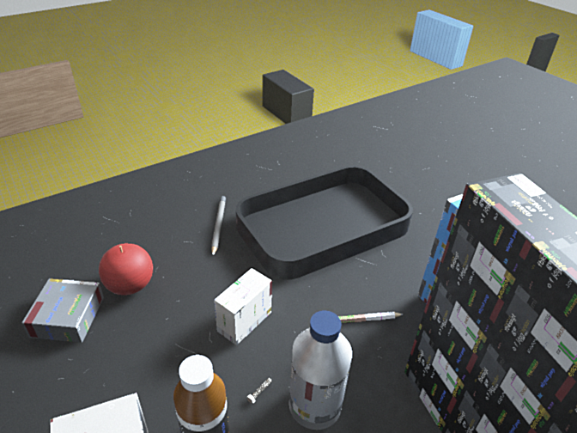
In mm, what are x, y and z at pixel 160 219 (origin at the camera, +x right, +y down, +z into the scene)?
(-217, 5, 818)

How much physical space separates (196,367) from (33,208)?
1.786 feet

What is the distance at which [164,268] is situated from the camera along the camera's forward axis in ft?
2.40

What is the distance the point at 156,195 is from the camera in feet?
2.85

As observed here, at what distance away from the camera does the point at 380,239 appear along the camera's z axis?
77.7 cm

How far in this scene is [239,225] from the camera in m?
0.78

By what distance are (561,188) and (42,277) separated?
36.01 inches

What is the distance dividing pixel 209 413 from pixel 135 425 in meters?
0.07

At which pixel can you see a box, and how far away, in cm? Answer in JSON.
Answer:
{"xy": [63, 310], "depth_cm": 62.2}

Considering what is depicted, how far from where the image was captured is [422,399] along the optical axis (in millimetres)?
579

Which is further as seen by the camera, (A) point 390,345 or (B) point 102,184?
(B) point 102,184

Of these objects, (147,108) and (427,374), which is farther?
(147,108)

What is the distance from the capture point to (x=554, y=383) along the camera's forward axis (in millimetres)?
375

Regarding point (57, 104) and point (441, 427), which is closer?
point (441, 427)

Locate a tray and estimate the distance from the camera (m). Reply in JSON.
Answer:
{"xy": [321, 220], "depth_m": 0.826}

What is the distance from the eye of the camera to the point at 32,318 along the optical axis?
610 millimetres

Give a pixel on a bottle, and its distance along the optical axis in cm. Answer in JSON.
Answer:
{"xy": [200, 398], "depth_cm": 44.9}

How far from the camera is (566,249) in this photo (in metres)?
0.36

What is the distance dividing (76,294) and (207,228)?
23.6cm

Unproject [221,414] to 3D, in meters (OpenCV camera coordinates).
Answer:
(-0.066, 0.194, 0.473)
